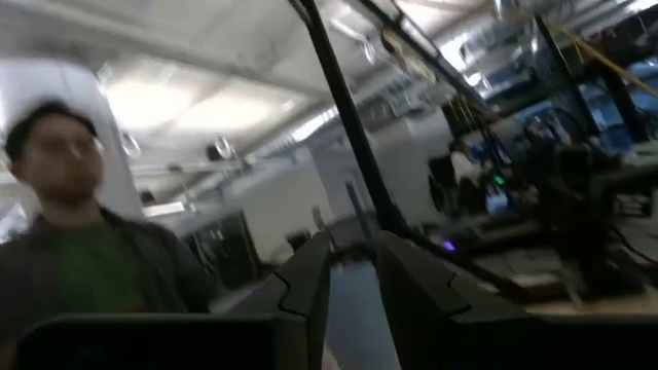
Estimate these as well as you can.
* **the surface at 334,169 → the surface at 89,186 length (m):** 4.91
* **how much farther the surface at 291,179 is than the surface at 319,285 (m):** 5.54
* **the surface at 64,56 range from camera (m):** 2.78
